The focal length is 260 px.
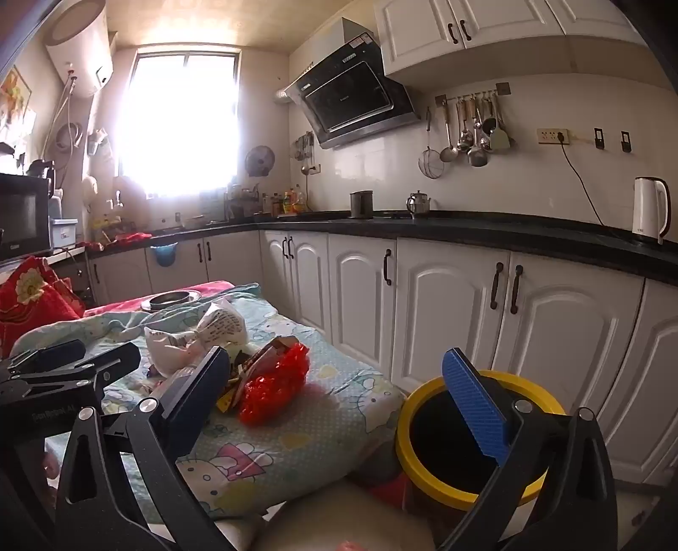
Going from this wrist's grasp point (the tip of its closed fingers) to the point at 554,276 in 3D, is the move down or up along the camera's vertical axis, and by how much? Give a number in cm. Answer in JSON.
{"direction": "up", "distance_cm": 4.0}

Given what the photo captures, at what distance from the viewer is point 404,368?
0.926 m

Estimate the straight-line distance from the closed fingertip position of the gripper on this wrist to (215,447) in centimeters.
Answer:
20.7

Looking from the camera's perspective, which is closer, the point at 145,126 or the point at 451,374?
the point at 451,374

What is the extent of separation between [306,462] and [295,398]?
0.096 m

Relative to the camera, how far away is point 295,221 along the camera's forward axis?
1451 mm

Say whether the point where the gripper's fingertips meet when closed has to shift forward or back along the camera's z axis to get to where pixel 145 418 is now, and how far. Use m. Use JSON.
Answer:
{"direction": "back", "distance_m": 0.074}

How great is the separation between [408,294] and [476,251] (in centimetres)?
29.4

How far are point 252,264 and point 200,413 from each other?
181.5 centimetres

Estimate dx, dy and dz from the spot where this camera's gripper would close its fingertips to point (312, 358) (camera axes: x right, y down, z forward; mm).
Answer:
(-40, 92, 275)

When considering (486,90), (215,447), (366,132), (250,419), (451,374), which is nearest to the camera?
(451,374)

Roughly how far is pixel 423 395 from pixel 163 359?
1.245 ft

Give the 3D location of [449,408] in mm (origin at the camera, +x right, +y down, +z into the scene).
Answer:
(198, 229, 386)

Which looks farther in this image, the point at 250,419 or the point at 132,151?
the point at 132,151

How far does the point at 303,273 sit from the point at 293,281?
14.2 cm

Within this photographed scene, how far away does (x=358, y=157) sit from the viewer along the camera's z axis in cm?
166.5

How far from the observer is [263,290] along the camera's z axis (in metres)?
1.912

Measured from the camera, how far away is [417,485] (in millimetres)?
214

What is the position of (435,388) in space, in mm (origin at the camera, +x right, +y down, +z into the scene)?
(162, 181, 380)

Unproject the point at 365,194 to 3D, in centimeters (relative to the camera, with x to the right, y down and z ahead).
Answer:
(16.0, -46.3, 138.1)

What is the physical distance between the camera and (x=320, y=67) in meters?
1.219

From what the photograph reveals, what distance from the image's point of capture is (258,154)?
215.6 cm

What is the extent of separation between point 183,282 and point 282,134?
5.642 ft

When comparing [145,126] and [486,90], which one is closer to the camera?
[486,90]

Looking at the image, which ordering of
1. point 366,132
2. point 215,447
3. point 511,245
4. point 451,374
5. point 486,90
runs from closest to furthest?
point 451,374, point 215,447, point 511,245, point 486,90, point 366,132

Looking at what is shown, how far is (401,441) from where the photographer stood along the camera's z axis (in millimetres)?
275

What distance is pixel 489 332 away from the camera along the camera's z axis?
0.632 metres
